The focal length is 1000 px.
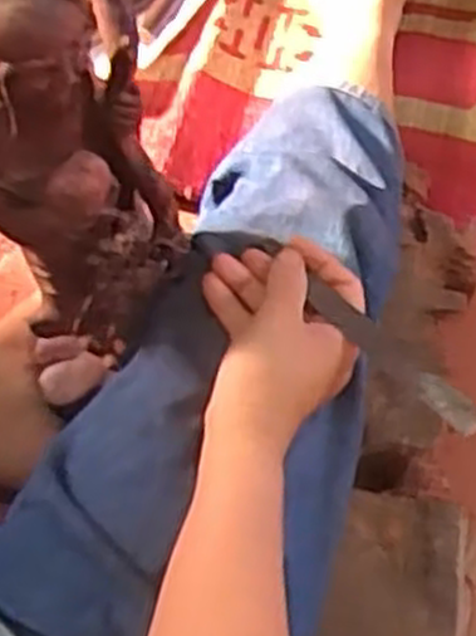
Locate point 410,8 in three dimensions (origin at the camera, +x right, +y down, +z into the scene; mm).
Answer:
(169, -305, 950)

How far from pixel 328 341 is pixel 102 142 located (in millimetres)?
157

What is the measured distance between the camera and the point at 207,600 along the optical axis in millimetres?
459

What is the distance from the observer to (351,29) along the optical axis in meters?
0.930

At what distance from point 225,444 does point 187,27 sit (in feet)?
1.766

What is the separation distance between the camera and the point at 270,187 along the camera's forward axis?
627 millimetres

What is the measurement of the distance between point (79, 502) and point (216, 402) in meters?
0.090

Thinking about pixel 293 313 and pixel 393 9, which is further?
pixel 393 9

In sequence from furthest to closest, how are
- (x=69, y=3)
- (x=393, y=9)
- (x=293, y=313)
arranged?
1. (x=393, y=9)
2. (x=293, y=313)
3. (x=69, y=3)

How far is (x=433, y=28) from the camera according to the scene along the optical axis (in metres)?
0.935

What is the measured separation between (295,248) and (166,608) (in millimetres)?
211

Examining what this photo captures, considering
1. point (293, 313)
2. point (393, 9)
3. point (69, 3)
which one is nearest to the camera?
point (69, 3)

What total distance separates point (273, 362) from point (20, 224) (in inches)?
5.77

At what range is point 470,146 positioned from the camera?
0.860 metres

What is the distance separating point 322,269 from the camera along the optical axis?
1.875 feet

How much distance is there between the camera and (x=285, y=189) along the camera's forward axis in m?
0.617

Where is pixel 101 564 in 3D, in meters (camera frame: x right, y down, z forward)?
(-0.065, 0.118, 0.522)

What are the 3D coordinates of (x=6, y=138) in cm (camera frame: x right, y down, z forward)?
(-10.8, -8.5, 47.8)

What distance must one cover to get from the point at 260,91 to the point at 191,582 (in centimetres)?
56.9

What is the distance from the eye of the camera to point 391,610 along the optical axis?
22.97 inches

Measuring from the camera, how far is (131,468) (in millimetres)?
550

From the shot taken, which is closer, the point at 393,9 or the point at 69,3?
the point at 69,3
